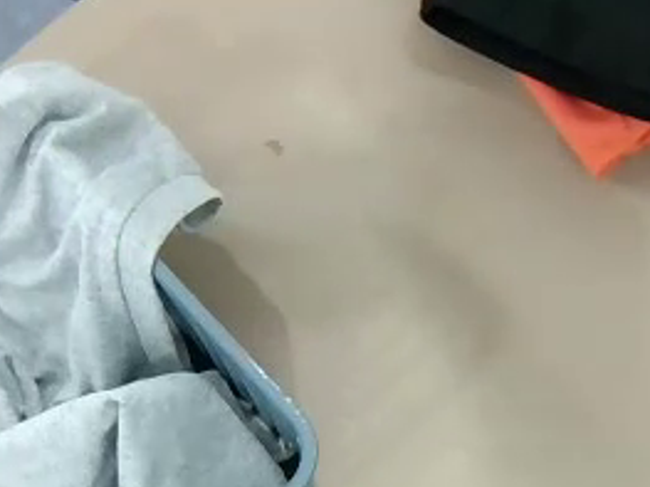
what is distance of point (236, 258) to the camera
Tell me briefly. Estimated at 51.9 centimetres.
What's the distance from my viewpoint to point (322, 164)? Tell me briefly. 53.6 centimetres.
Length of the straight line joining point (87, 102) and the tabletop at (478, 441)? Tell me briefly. Roughly 26.7 centimetres in a straight line.
